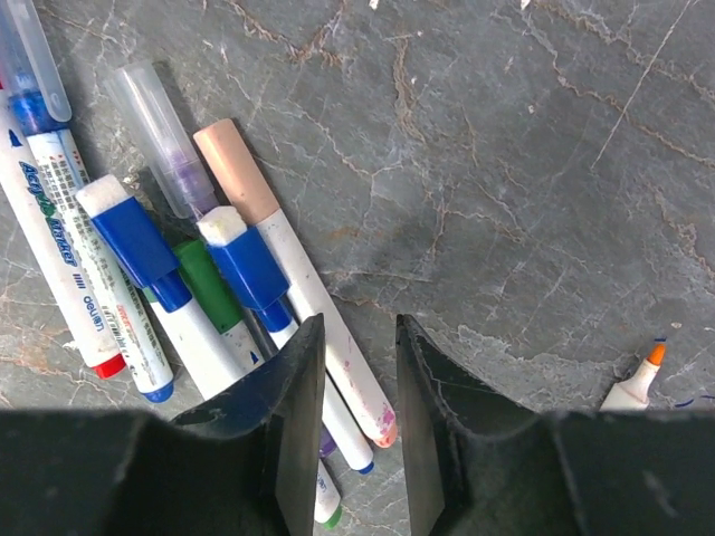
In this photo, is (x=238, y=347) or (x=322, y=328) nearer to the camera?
(x=322, y=328)

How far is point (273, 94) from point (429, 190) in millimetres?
55

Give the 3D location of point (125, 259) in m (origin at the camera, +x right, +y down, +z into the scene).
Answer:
(-0.064, -0.002, 0.134)

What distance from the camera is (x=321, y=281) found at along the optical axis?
15.7 centimetres

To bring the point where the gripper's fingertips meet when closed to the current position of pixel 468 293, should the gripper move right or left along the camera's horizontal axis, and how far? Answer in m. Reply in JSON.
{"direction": "right", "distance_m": 0.036}

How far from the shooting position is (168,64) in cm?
13.8

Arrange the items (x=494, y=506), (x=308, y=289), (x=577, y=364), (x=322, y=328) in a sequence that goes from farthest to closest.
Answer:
(x=577, y=364) > (x=308, y=289) > (x=322, y=328) > (x=494, y=506)

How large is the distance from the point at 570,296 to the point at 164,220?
13.6 centimetres

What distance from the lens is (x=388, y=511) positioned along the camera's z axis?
19.7cm

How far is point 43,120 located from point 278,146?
6.4cm

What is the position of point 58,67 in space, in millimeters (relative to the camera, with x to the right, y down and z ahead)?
(-85, -57, 138)

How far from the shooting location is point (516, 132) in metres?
0.14

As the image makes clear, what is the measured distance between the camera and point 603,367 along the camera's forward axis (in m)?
0.17

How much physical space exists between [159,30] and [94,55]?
20mm

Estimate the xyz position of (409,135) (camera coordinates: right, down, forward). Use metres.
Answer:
(0.016, -0.040, 0.145)

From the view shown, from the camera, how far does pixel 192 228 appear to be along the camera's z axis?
154mm

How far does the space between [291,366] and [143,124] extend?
84 millimetres

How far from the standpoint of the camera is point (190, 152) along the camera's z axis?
138 millimetres

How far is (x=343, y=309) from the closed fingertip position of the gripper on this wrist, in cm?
1.7

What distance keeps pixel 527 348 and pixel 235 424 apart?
12.9 cm

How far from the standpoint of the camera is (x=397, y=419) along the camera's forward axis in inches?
7.00

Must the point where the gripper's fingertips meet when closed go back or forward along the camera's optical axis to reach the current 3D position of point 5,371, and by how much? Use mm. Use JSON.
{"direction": "forward", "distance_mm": 24}

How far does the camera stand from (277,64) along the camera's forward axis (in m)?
0.14

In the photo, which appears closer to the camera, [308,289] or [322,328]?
[322,328]

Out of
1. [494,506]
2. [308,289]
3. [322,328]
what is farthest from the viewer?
[308,289]

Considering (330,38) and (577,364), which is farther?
(577,364)

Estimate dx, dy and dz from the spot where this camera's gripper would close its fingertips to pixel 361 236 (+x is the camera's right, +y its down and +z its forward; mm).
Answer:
(0, -27, 6)
